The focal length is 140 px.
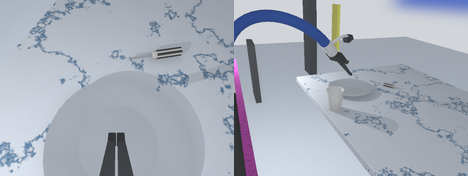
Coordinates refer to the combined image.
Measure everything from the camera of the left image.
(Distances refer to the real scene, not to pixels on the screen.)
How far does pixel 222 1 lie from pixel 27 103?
59.8 centimetres

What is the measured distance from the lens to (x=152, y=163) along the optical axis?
226 mm

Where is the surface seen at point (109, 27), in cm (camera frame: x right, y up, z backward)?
(-1.8, 15.4, -35.6)

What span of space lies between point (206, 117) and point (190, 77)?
89mm

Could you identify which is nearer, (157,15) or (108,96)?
(108,96)

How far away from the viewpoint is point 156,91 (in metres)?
0.264

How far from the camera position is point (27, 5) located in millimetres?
1425

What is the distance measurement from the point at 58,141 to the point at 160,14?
1.308 ft

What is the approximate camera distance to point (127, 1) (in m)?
0.403

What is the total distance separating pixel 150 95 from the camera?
0.869 feet

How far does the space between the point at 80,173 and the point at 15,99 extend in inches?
7.13

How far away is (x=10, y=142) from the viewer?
9.14 inches

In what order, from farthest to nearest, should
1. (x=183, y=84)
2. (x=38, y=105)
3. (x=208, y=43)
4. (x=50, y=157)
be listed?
(x=208, y=43) → (x=183, y=84) → (x=38, y=105) → (x=50, y=157)

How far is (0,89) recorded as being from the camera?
0.889 feet

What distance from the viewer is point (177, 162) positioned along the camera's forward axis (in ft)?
0.723

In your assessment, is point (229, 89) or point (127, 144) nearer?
point (127, 144)

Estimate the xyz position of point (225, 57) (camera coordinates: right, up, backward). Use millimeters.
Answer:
(262, 74, -335)
